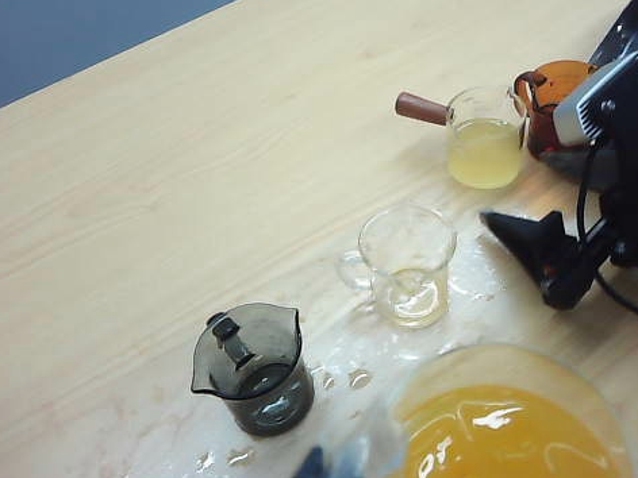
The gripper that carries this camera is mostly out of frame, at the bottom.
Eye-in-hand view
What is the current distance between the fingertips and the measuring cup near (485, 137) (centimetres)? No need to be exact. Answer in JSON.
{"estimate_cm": 39}

